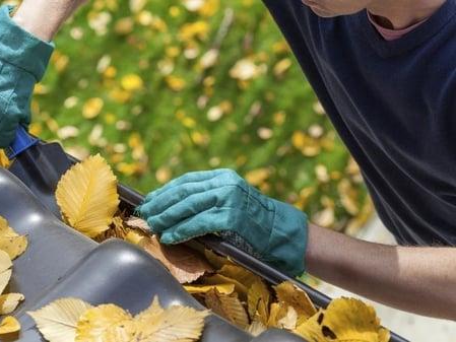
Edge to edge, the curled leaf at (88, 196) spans 0.08 metres.
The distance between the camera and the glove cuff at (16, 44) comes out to 1.79 metres.
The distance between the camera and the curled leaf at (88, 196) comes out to 1.61 metres.
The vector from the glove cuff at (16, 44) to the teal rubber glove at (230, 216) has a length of 0.40 metres.
